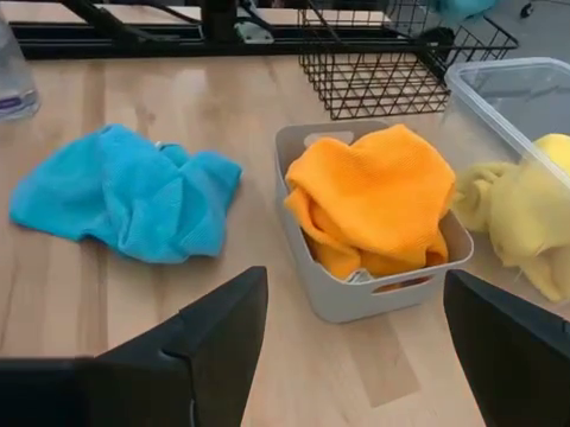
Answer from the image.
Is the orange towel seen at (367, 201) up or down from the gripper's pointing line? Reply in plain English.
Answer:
The gripper should go down.
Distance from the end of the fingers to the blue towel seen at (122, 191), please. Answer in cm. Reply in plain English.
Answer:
Distance from the fingertips to the blue towel seen at (122, 191): 30.1cm.
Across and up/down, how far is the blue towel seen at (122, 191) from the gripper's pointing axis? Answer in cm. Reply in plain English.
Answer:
It's 19.0cm left and 4.4cm down.
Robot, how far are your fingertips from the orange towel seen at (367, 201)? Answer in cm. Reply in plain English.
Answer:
Distance from the fingertips to the orange towel seen at (367, 201): 21.7cm.
